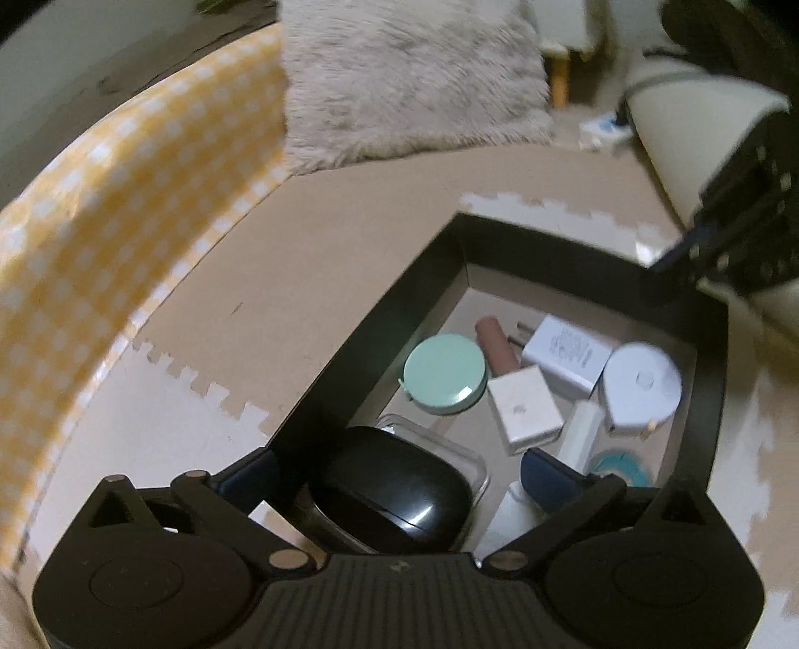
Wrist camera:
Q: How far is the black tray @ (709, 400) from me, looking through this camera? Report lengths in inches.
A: 5.3 inches.
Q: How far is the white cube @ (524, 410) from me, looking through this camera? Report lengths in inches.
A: 7.3 inches.
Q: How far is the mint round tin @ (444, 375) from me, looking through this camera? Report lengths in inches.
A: 8.5 inches.
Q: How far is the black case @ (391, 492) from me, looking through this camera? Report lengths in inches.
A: 6.0 inches.
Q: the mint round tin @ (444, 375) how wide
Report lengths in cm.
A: 5.1 centimetres.
